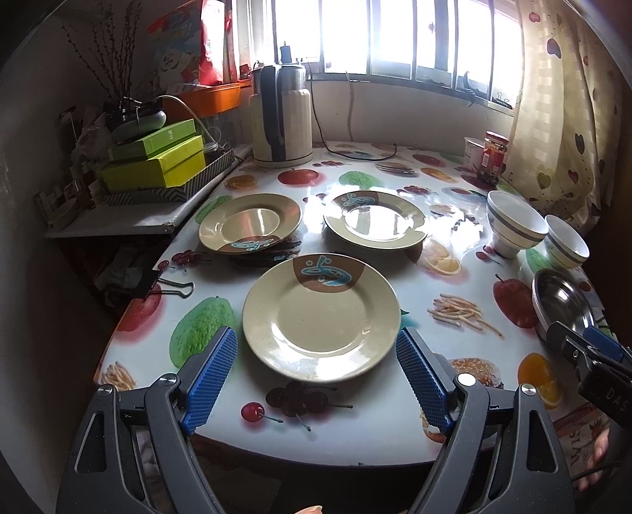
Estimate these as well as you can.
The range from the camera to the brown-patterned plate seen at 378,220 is 33.7 cm.
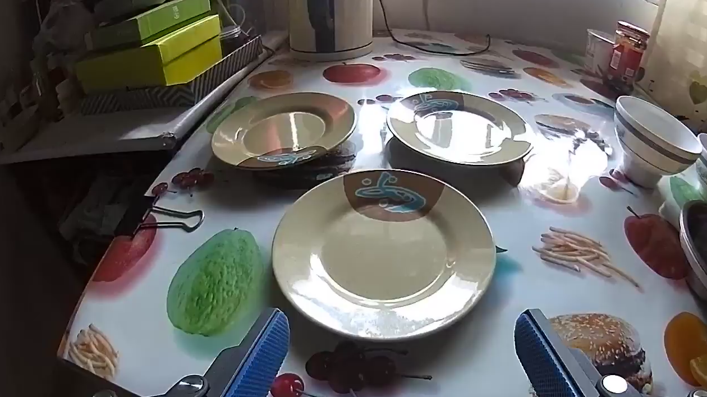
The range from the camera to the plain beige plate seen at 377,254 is 23.3 cm.
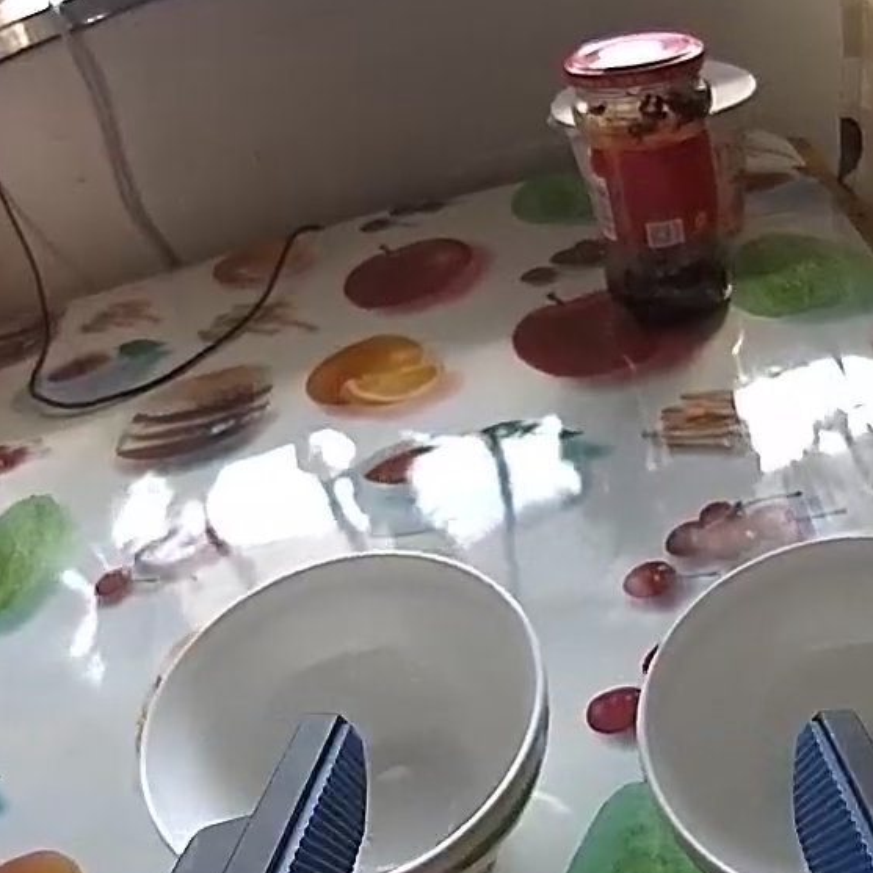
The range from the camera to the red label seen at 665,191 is 43.4 cm.
